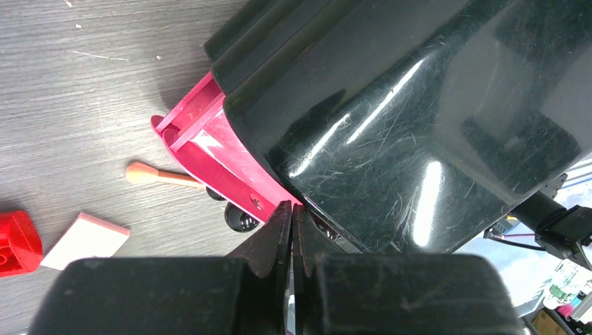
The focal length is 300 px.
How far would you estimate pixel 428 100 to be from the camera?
120mm

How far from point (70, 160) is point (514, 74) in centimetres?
33.3

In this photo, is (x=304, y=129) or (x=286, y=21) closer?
(x=304, y=129)

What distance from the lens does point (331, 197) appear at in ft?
0.413

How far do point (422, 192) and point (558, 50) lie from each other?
0.082 metres

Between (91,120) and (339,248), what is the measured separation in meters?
0.264

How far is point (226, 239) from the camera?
0.389m

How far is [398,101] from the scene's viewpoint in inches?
4.55

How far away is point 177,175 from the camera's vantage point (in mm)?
313

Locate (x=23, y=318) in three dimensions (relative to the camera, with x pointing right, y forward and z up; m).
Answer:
(-0.323, 0.355, -0.177)

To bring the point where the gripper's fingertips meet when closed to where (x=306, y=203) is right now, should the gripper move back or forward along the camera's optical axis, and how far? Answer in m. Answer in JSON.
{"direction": "back", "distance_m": 0.025}

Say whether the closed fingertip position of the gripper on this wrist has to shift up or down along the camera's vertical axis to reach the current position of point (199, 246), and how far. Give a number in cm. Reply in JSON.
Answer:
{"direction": "down", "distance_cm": 7.9}

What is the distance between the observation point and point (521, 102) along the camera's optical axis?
5.32 inches

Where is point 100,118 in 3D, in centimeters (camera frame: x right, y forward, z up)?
(-17.0, 26.0, 4.5)

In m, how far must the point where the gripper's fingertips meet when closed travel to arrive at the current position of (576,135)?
0.157

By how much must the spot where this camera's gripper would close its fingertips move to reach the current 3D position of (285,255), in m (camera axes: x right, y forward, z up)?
(0.000, -0.067, -0.006)

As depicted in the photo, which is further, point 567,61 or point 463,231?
point 463,231

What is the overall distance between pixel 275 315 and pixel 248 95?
8.4 centimetres

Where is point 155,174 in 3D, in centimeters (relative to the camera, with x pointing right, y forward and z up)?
(-14.1, 30.1, -0.5)

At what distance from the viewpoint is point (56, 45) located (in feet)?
0.731

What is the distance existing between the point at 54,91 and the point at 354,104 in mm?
253

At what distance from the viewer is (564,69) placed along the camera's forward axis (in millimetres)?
133

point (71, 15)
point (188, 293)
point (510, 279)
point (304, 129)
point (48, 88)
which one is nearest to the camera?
point (188, 293)

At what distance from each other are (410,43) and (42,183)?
1.074 feet

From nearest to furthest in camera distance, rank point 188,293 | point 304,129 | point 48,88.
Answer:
point 188,293, point 304,129, point 48,88

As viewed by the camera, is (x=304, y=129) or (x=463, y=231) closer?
(x=304, y=129)

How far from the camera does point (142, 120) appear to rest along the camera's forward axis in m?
0.273
